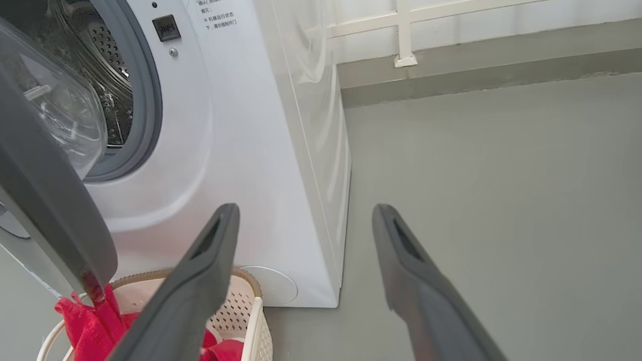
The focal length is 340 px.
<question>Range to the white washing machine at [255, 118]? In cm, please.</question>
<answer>Approximately 34.7 cm.</answer>
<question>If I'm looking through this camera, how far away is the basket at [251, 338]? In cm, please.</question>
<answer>Approximately 37.8 cm.</answer>
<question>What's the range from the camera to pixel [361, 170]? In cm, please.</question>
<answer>Approximately 88.2 cm.</answer>
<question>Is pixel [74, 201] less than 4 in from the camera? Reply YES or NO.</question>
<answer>NO.</answer>
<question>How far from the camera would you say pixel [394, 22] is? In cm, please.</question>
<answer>Approximately 115.0 cm.</answer>
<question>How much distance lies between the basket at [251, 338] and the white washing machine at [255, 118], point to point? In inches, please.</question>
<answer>Approximately 9.7 in.</answer>
